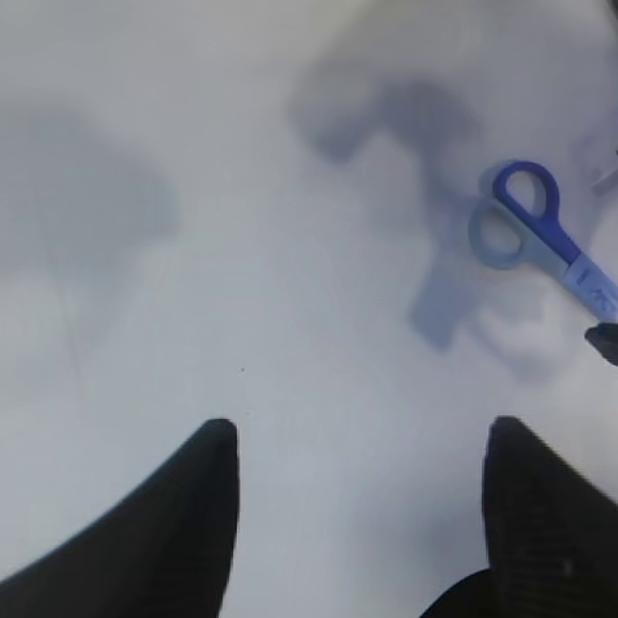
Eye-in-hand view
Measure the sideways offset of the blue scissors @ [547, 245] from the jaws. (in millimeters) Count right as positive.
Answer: +82
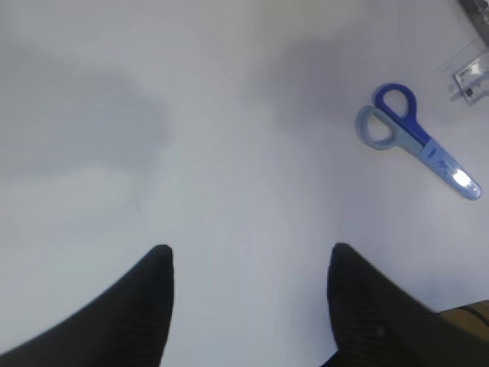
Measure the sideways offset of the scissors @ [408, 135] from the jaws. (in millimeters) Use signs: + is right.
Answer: +121
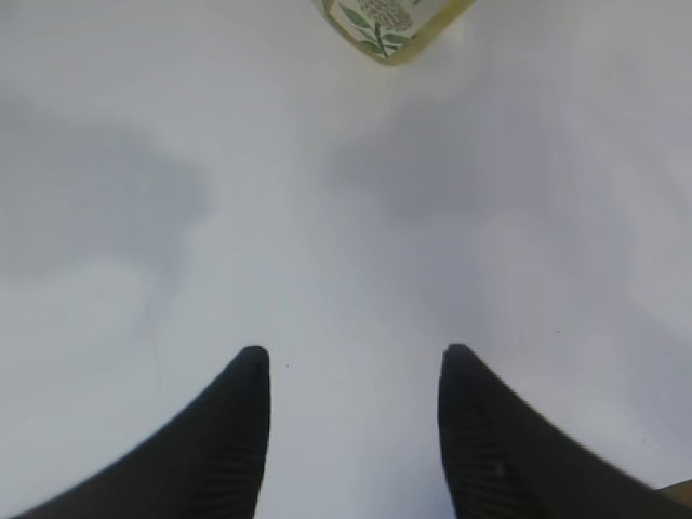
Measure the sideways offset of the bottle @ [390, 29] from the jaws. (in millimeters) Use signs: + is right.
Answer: +15
